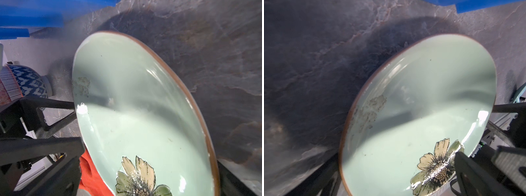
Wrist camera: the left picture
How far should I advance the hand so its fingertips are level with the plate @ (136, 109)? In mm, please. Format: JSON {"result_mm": 48}
